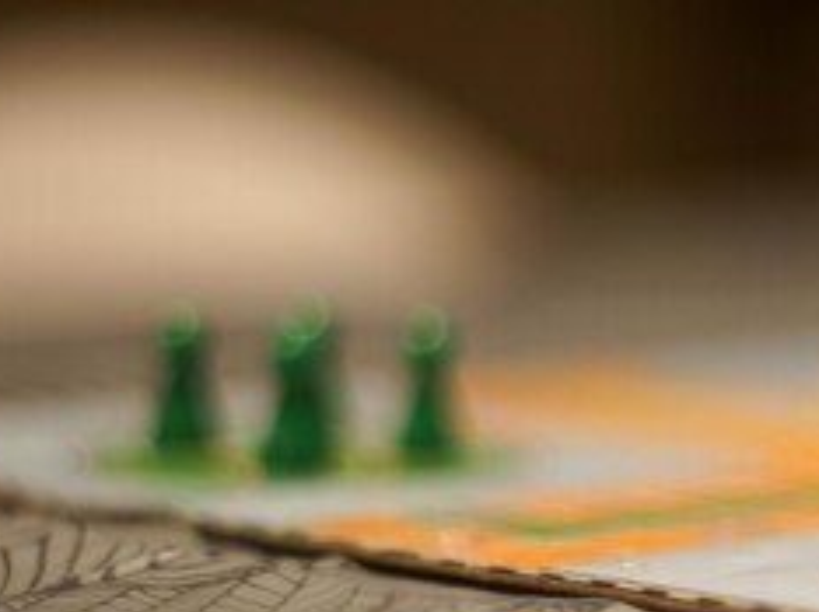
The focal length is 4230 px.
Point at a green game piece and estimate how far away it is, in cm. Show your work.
Position in the image: (302, 400)
Opposite edges: (299, 473), (306, 312)
Apparent size = sqrt((306 - 299)^2 + (473 - 312)^2) = 161 px
True size: about 2.5 cm
Distance from the camera = focal length * true size / apparent size = 4230 * 2.5 / 161 = 65.7 cm
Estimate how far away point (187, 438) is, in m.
0.670
